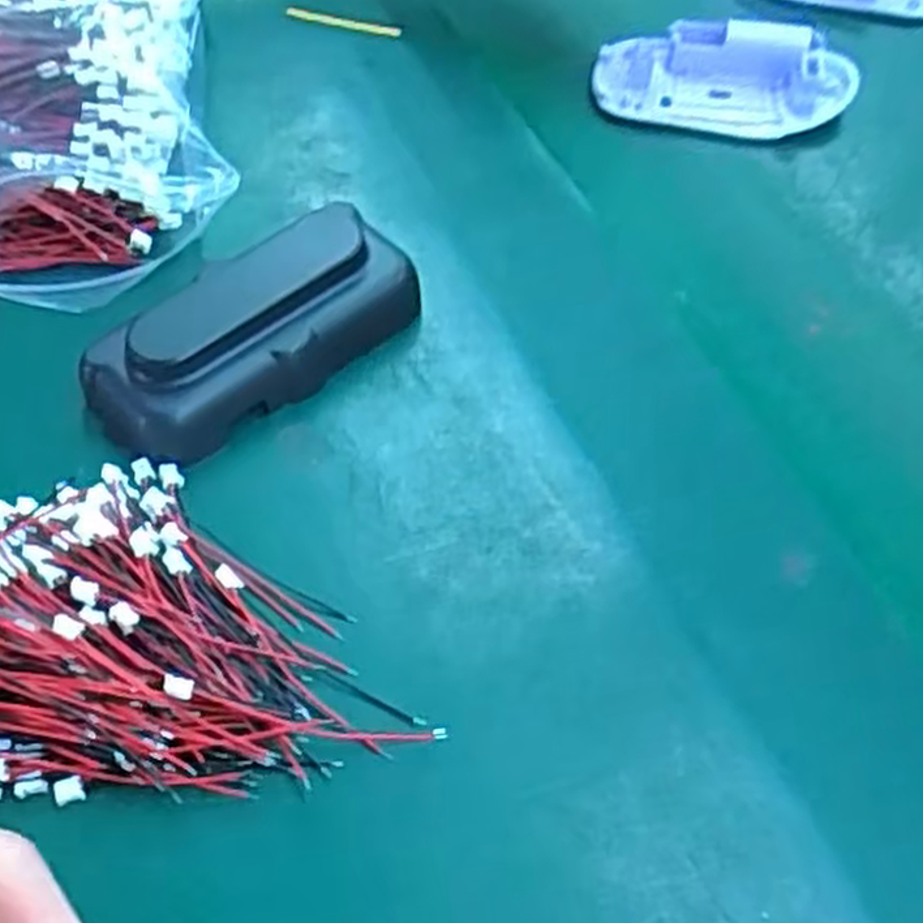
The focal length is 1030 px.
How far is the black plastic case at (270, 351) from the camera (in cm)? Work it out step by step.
Opposite edges: (99, 427), (402, 250)
Actual size ~ 10.9 cm
Size in pixels = sqrt((402 - 99)**2 + (427 - 250)**2) = 351 px
Depth = focal length * actual size / size in pixels = 1030 * 10.9 / 351 = 32.0 cm
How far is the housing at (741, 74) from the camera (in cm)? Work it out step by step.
Opposite edges: (590, 81), (859, 81)
Actual size ~ 10.5 cm
Size in pixels = 859 - 590 = 269 px
Depth = focal length * actual size / size in pixels = 1030 * 10.5 / 269 = 40.2 cm
